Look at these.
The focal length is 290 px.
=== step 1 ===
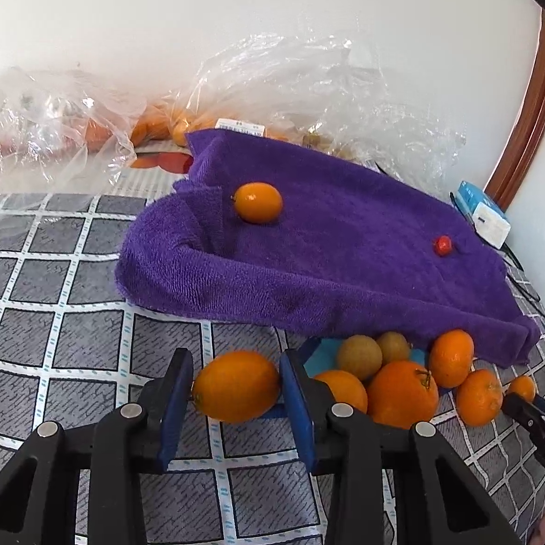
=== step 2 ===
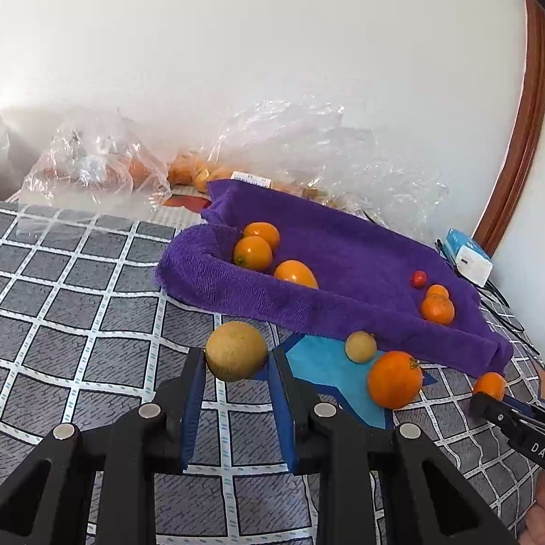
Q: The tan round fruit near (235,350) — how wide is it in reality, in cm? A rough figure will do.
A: 3 centimetres.
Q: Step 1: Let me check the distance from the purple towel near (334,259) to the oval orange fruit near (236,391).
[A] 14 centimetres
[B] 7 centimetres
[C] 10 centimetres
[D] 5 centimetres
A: A
